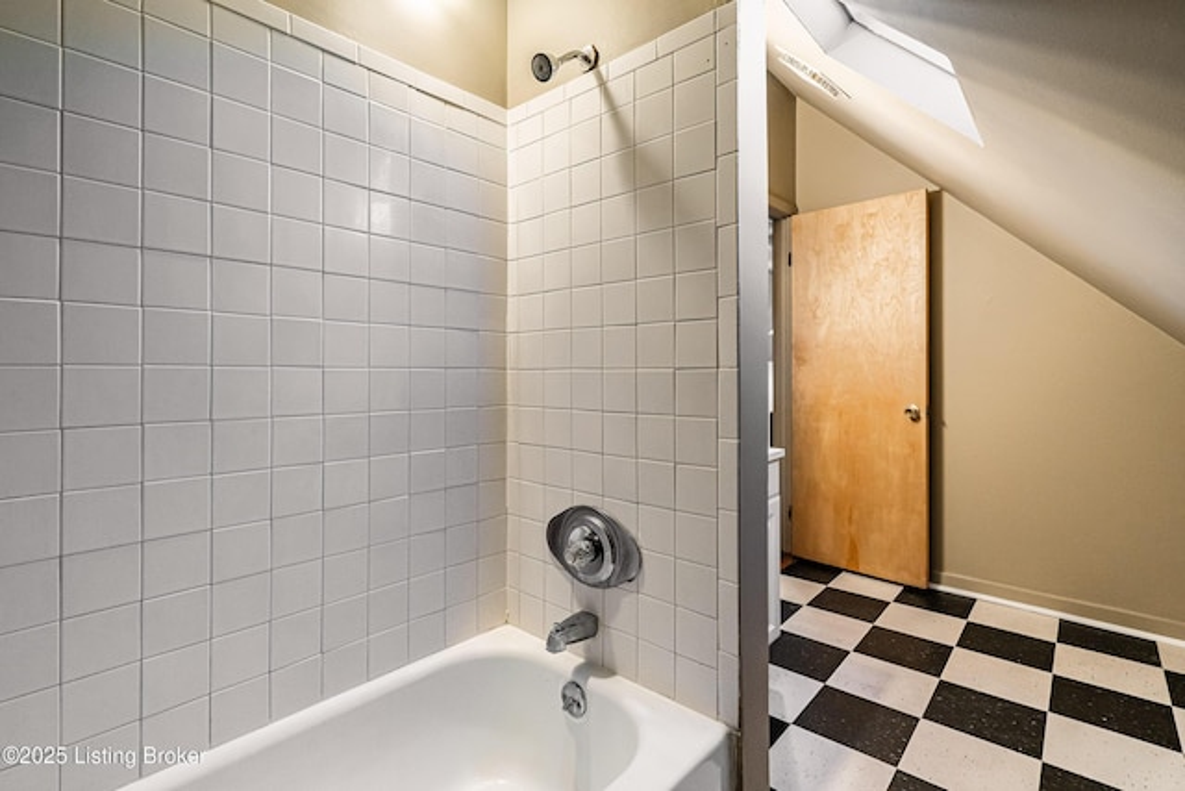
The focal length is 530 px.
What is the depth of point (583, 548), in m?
1.308
